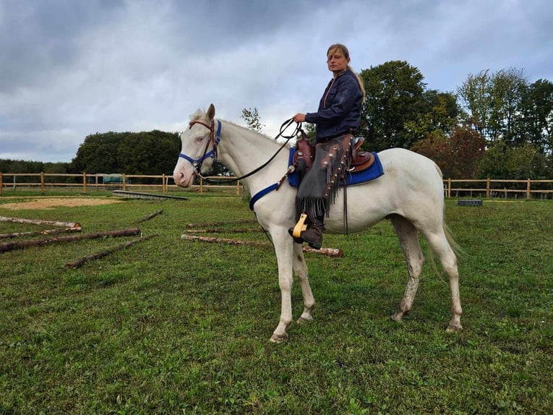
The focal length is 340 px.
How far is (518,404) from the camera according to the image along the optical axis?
2.60 meters

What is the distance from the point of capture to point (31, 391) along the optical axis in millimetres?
2797

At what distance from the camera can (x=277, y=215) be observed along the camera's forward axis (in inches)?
159

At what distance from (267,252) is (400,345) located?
4.61 metres

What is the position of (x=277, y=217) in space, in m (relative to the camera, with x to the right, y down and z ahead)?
(0.01, 0.12, 4.03)

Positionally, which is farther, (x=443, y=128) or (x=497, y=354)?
(x=443, y=128)

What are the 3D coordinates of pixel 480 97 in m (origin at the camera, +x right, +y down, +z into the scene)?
(24.52, -13.18, 40.57)

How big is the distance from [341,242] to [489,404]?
6461mm

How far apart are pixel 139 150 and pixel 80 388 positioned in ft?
199

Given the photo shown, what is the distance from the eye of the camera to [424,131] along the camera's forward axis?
38.2m

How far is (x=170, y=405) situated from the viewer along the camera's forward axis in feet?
8.72

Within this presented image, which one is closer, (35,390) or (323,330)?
(35,390)

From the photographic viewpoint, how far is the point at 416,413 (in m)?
2.55

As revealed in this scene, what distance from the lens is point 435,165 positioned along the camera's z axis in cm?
434

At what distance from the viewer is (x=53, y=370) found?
10.2ft

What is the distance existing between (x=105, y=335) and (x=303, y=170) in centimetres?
293

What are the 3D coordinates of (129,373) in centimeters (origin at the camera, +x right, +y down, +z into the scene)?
(-135, 151, 308)

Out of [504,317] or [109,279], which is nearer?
[504,317]

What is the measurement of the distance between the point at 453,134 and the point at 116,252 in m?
32.3

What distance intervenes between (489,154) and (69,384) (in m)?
38.5

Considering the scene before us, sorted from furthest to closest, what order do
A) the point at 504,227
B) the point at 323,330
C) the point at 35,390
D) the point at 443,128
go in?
the point at 443,128 → the point at 504,227 → the point at 323,330 → the point at 35,390

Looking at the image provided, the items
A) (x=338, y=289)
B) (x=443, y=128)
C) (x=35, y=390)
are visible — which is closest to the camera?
(x=35, y=390)

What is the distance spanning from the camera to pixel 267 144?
14.5ft
